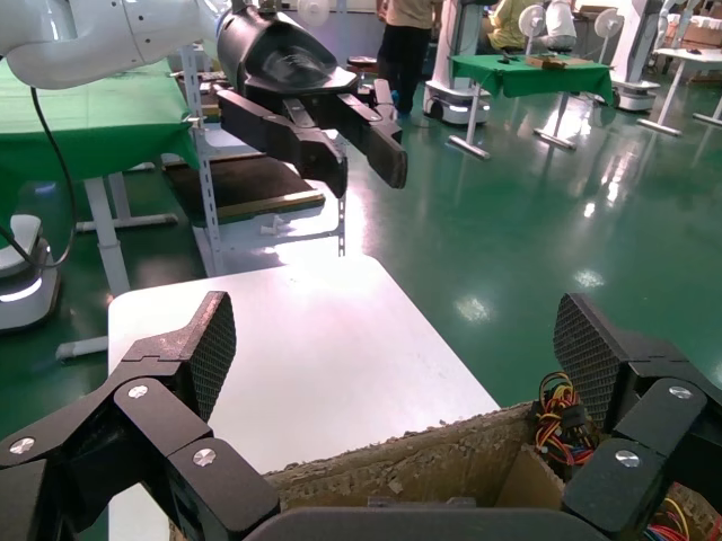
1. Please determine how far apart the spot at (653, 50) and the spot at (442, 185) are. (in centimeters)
Approximately 352.6 centimeters.
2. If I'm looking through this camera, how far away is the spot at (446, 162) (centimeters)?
Approximately 367.0 centimeters.
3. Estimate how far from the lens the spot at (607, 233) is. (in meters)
Approximately 2.800 meters.
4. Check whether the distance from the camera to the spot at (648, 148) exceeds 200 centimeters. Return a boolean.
True
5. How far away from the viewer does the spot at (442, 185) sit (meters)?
Approximately 3.320 meters.
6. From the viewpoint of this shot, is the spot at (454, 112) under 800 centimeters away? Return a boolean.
True
